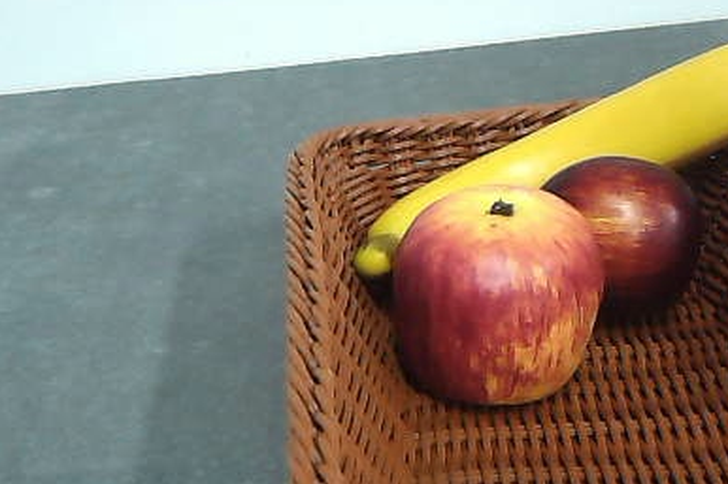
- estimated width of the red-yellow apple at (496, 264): 0.066 meters
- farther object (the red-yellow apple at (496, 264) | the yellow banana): the yellow banana
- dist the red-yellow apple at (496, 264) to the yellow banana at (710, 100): 0.136 meters
